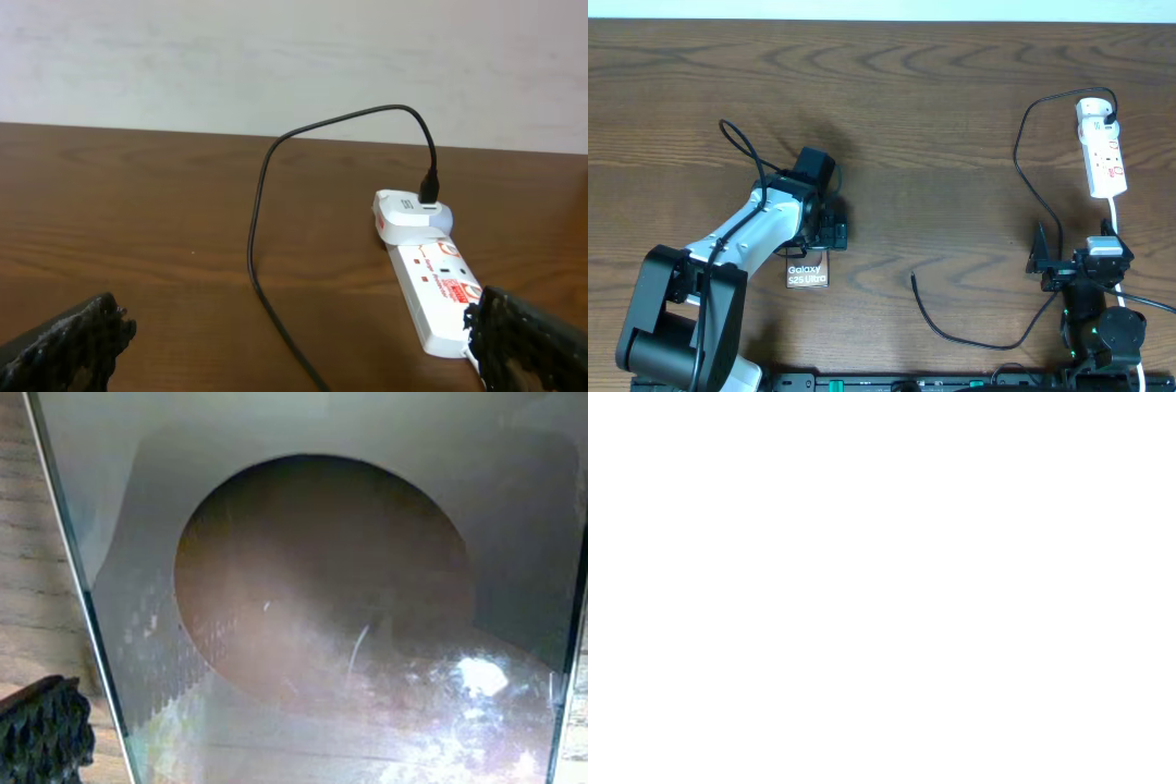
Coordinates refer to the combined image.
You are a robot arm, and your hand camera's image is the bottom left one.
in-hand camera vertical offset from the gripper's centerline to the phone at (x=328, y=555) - 3.1 centimeters up.
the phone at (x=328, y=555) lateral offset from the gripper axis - 0.5 centimeters left.
